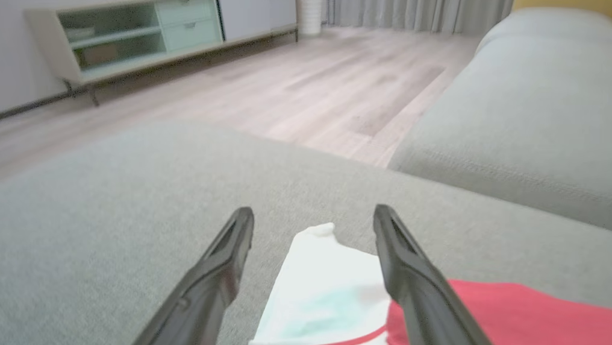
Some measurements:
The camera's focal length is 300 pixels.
What is the distance between the camera and the point at (203, 34)? In centimetres, please. Round it. Don't use digits.
=> Two hundred nine centimetres.
What is the distance between the camera and the point at (265, 306)? In centimetres, please. Round it. Don't use digits.
=> Twenty centimetres.
What is the distance between the camera and the point at (364, 205)? In centimetres, please. Round it. Don't use digits.
=> Thirty centimetres.
